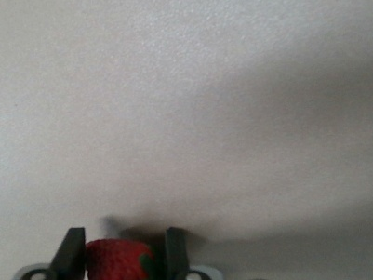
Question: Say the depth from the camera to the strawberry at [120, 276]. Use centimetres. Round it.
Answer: 14cm

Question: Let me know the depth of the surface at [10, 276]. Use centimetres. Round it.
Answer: 20cm

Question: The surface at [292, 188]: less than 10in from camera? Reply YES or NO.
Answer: YES

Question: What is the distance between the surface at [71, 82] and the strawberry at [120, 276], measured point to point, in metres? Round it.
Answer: 0.08m

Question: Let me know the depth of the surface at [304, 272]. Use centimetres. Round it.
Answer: 15cm

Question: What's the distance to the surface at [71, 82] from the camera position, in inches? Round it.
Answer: 6in

